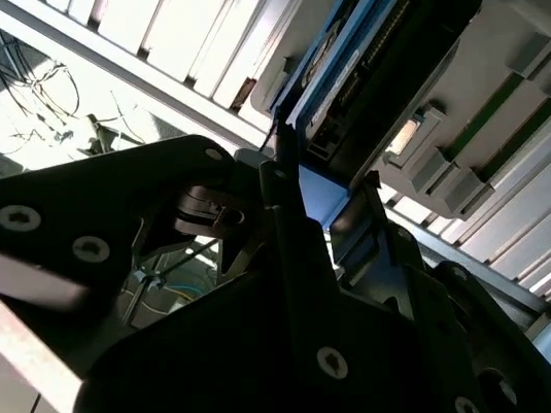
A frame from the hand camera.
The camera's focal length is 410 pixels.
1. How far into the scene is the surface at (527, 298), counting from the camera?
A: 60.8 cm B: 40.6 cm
B
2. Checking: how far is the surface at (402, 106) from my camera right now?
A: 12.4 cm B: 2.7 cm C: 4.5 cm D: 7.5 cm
A
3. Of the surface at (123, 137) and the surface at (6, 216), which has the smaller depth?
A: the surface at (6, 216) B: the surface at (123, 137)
A
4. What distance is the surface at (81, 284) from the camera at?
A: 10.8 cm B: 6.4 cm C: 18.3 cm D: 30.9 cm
B
